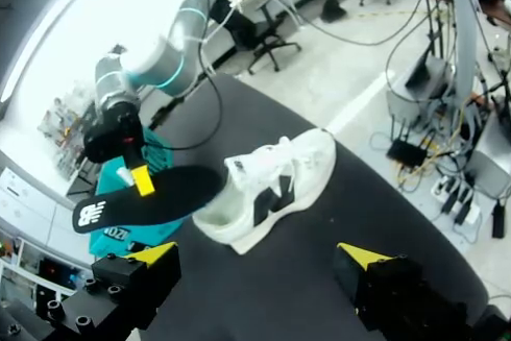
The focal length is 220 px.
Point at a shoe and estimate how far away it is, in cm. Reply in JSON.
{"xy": [274, 183], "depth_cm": 35.9}
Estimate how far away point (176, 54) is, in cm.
42.6
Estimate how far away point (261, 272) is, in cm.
36.4
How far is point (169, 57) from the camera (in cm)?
40.6
